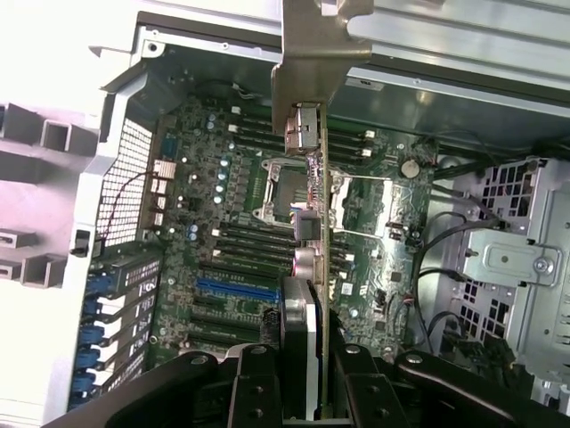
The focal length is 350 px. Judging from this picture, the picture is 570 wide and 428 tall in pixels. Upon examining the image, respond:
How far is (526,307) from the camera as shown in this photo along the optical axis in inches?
12.63

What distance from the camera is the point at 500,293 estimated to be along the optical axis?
1.114 ft

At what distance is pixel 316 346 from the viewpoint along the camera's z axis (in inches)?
4.70

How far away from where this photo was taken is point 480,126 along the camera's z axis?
12.57 inches

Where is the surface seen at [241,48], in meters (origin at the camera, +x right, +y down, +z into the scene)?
(-0.030, -0.118, 0.243)

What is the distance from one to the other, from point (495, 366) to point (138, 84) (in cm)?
38.6

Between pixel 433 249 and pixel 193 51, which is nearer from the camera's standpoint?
pixel 193 51

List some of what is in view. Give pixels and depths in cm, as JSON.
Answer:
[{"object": "metal drive cage", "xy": [517, 258], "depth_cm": 31.6}, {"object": "gpu", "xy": [313, 222], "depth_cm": 13.3}, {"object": "CPU socket", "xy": [277, 192], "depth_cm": 39.2}]

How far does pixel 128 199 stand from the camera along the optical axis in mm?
325

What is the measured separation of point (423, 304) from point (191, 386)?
37.2 centimetres

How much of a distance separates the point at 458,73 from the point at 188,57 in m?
0.20

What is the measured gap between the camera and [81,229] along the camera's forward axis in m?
0.25

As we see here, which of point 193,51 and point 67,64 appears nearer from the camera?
point 193,51

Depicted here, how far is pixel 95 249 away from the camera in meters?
0.25

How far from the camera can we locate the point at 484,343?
0.35 m

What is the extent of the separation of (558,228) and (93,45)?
415 millimetres

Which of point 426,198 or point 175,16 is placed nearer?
point 175,16

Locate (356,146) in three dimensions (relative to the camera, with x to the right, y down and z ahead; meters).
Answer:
(0.080, -0.079, 0.389)
